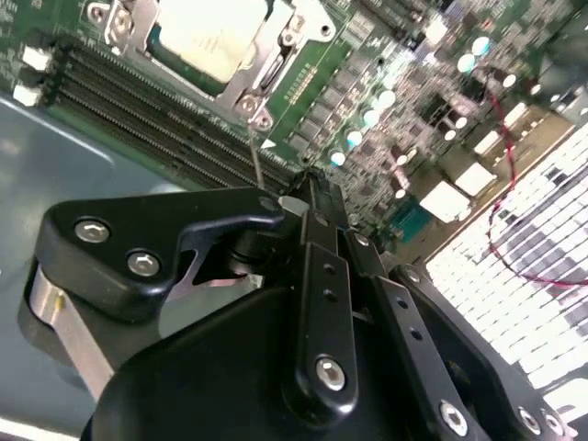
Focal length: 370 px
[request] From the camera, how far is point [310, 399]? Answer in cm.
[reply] Looks like 6.0cm.
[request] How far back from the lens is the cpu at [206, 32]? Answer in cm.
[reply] Roughly 17.2cm.
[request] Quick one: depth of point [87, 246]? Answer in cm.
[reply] Somewhere near 7.0cm.
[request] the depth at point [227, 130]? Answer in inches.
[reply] About 8.1in from the camera.
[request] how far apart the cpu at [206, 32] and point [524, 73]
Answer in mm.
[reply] approx 164mm
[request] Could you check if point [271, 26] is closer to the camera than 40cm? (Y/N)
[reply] Y
